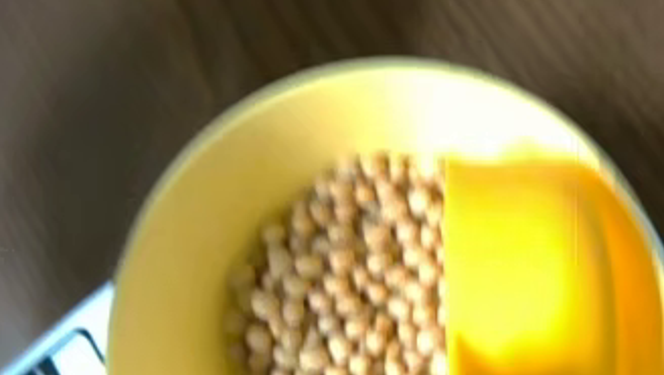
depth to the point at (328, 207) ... 172 mm
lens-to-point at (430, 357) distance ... 160 mm
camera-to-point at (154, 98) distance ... 261 mm
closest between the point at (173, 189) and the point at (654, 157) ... The point at (173, 189)
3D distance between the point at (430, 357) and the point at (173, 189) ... 72 mm
